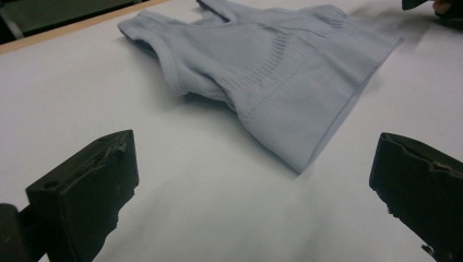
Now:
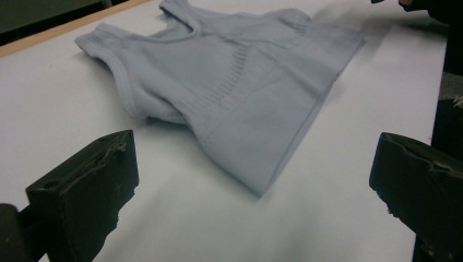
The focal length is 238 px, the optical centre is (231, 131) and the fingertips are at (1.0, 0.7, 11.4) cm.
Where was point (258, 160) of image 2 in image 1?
[298, 139]
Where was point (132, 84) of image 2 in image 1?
[176, 61]
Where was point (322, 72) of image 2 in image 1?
[361, 63]
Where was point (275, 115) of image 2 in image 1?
[314, 99]
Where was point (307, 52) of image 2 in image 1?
[346, 43]
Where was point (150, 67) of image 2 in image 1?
[192, 47]
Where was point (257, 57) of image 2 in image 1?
[296, 44]
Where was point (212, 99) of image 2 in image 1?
[252, 79]
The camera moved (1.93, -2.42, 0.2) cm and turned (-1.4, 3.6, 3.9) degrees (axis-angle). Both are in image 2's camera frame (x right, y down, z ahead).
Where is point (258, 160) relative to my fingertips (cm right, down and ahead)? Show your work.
In image 1: (298, 139)
Lens distortion: small
With the camera's turn undone = (298, 139) rotated by (1.4, -3.6, -3.9) degrees = (282, 129)
Disparity in y = 129 − 160 = -31 px
Pixels from centre = 129 − 131 = -2 px
Depth = (focal length × move down − pixels from centre × move ahead) / disparity = (238 × (-2.42) − (-2) × 0.2) / (-31) = (-575.96 − (-0.4)) / (-31) = -575.56 / (-31) = 18.6 cm
Right of the camera = (x − centre x) × depth / focal length = (258 − 231) × 18.6 / 238 = 2.1 cm
Down from the camera = (y − centre y) × depth / focal length = (160 − 131) × 18.6 / 238 = 2.3 cm
Offset = (right, down, depth) − fingertips = (2.1, 2.3, 18.6) − (1.0, 0.7, 11.4) = (1.1, 1.6, 7.2) cm
Would closing now pinch that exact spot? no
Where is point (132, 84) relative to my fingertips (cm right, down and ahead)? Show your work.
In image 1: (176, 61)
Lens distortion: small
With the camera's turn undone = (176, 61) rotated by (1.4, -3.6, -3.9) degrees = (155, 58)
Disparity in y = 58 − 84 = -26 px
Pixels from centre = 58 − 131 = -73 px
Depth = (focal length × move down − pixels from centre × move ahead) / disparity = (238 × (-2.42) − (-73) × 0.2) / (-26) = (-575.96 − (-14.6)) / (-26) = -561.36 / (-26) = 21.6 cm
Right of the camera = (x − centre x) × depth / focal length = (132 − 231) × 21.6 / 238 = -9.0 cm
Down from the camera = (y − centre y) × depth / focal length = (84 − 131) × 21.6 / 238 = -4.3 cm
Offset = (right, down, depth) − fingertips = (-9.0, -4.3, 21.6) − (1.0, 0.7, 11.4) = (-10.0, -5.0, 10.2) cm
Would closing now pinch that exact spot? no
